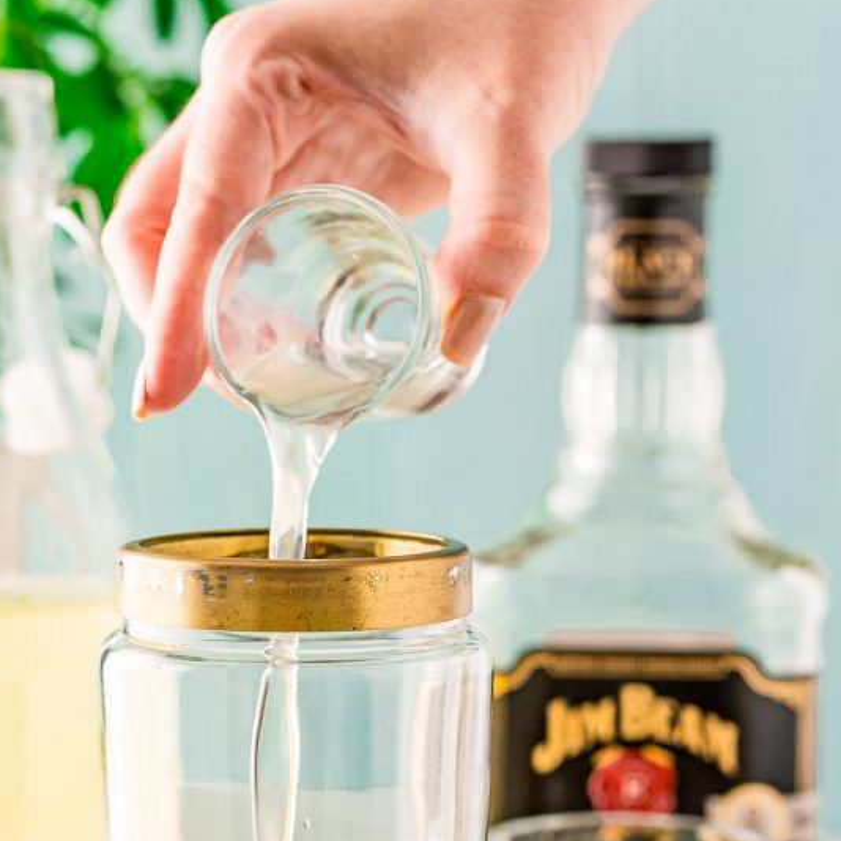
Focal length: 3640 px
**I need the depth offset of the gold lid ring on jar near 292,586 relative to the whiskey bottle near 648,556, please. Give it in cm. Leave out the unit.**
-38.8

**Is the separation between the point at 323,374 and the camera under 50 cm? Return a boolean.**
False

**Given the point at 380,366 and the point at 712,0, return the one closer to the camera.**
point at 380,366

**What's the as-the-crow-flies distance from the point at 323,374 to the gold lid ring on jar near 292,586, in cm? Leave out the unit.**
10.9

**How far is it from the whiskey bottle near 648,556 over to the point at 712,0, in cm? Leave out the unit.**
42.7

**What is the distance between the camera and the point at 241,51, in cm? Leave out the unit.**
93.6

